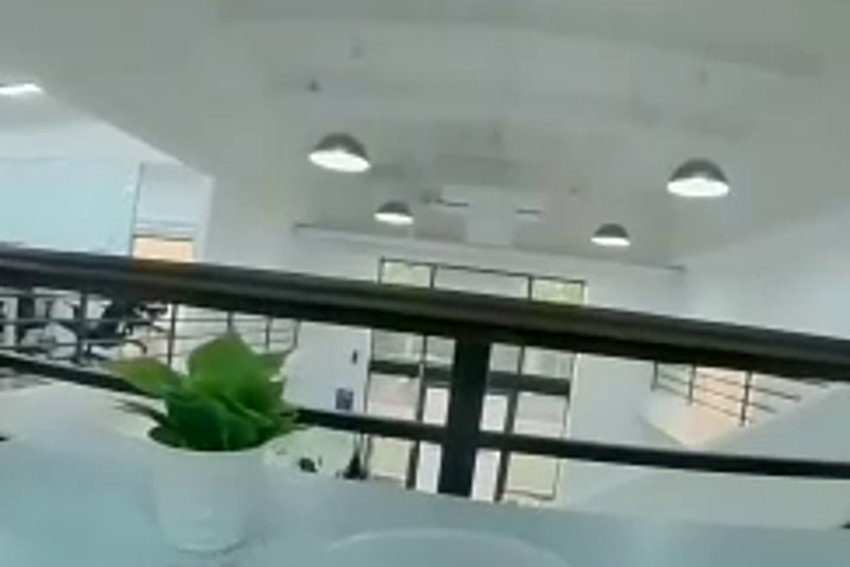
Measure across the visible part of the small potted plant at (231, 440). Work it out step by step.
Actual size ≈ 12.5 cm
Endpoints: (157, 459), (296, 425)
Apparent size = √((296 - 157)² + (459 - 425)²) = 143 px
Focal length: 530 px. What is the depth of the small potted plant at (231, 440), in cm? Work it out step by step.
Depth = focal length × actual size / apparent size = 530 × 12.5 / 143 = 46.3 cm
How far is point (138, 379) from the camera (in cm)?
45.3
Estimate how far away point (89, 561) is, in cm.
38.3
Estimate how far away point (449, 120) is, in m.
5.826
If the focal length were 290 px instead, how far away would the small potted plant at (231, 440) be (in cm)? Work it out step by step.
Depth = focal length × actual size / apparent size = 290 × 12.5 / 143 = 25.3 cm
